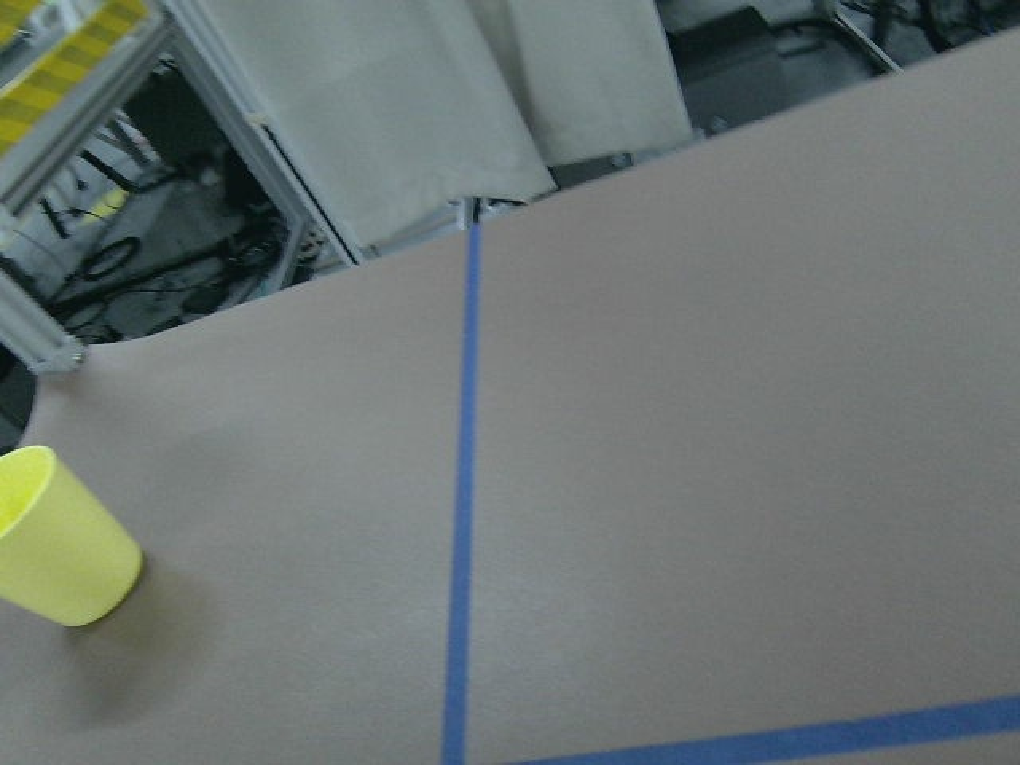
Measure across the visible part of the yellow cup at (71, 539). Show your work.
Physical size ≈ 8.4 cm
Edges: (71, 472), (71, 625)
Size in pixels = 625 − 472 = 153 px
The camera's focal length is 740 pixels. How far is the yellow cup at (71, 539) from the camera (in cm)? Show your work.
Depth = focal length × physical size ÷ size in pixels = 740 × 8.4 ÷ 153 = 40.6 cm
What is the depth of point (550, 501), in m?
0.347
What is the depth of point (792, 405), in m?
0.328
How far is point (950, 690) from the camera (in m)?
0.236
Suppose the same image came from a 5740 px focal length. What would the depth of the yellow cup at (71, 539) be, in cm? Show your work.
Depth = focal length × physical size ÷ size in pixels = 5740 × 8.4 ÷ 153 = 315.1 cm
